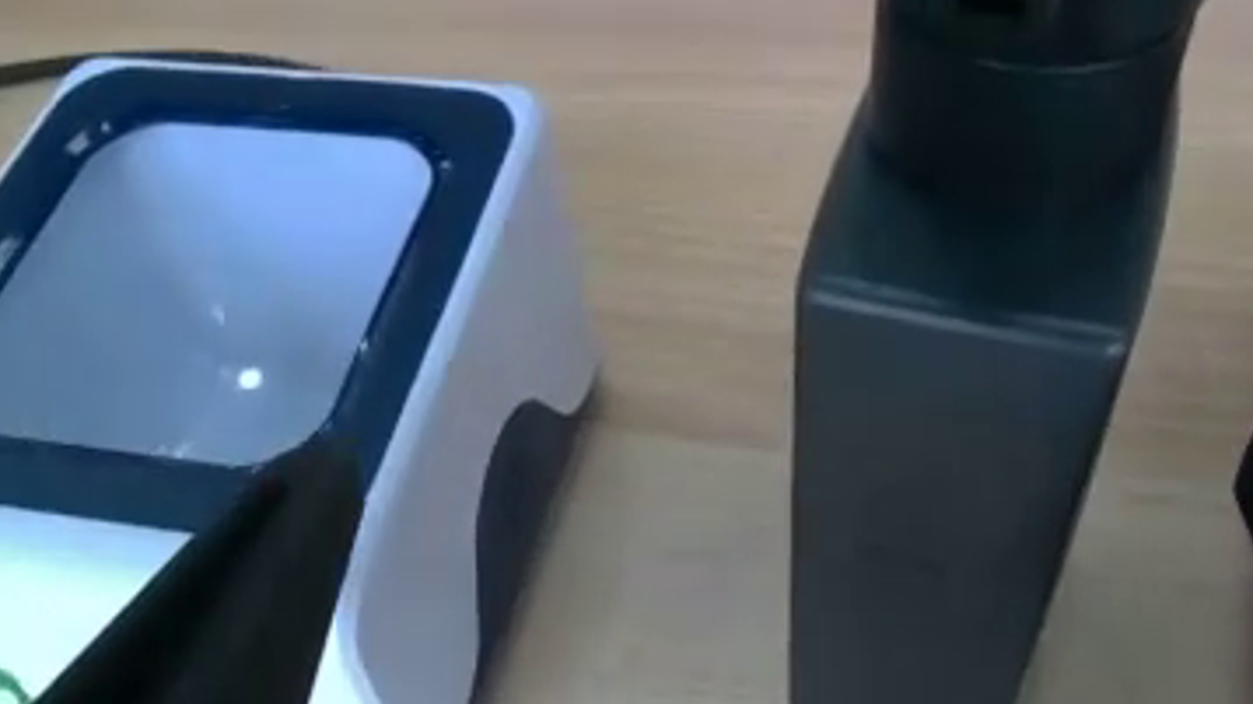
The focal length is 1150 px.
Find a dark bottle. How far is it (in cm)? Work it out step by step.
Position in the image: (988, 222)
Edges: (801, 269), (1129, 344)
Size in pixels = sqrt((1129 - 801)^2 + (344 - 269)^2) = 336 px
Physical size: about 3.3 cm
Distance = focal length * physical size / size in pixels = 1150 * 3.3 / 336 = 11.3 cm
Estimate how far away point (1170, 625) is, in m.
0.209
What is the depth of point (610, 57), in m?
0.331
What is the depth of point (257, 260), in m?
0.208
